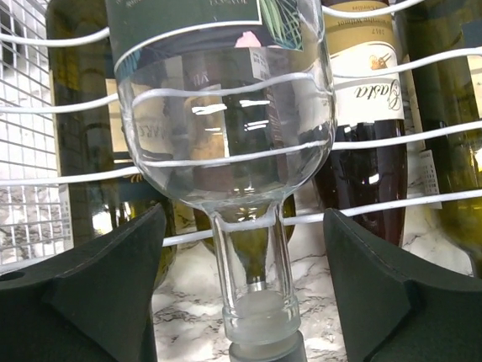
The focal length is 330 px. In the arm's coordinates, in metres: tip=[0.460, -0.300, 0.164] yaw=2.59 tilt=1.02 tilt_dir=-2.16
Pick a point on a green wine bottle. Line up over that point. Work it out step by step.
Green wine bottle: pixel (468, 89)
Going straight down, the gripper lands at: (243, 215)
Error right in the picture ≈ 0.157 m
Error up in the picture ≈ 0.088 m
Picture right, in the arm's axes = (cos(yaw), sin(yaw)) = (cos(2.59), sin(2.59)) = (-0.852, 0.524)
Picture up, in the arm's axes = (-sin(yaw), cos(yaw)) = (-0.524, -0.852)
Move = error right × picture right + error up × picture up = 0.157 × (-0.852, 0.524) + 0.088 × (-0.524, -0.852) = (-0.180, 0.007) m
Goal = tip + move = (0.460, -0.300) + (-0.180, 0.007) = (0.280, -0.293) m
Distance to move = √((-0.180)² + 0.007²) = 0.180 m
Lined up before moving (within 0.02 m)? 0.180 ≥ 0.02, so no
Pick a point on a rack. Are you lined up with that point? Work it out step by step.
Rack: pixel (26, 216)
Going straight down, the gripper lands at: (243, 215)
Error right in the picture ≈ -0.186 m
Error up in the picture ≈ 0.001 m
Picture right, in the arm's axes = (cos(yaw), sin(yaw)) = (cos(2.59), sin(2.59)) = (-0.852, 0.524)
Picture up, in the arm's axes = (-sin(yaw), cos(yaw)) = (-0.524, -0.852)
Move = error right × picture right + error up × picture up = -0.186 × (-0.852, 0.524) + 0.001 × (-0.524, -0.852) = (0.158, -0.098) m
Goal = tip + move = (0.460, -0.300) + (0.158, -0.098) = (0.618, -0.398) m
Distance to move = √(0.158² + (-0.098)²) = 0.186 m
Lined up (within 0.02 m)? 0.186 ≥ 0.02, so no
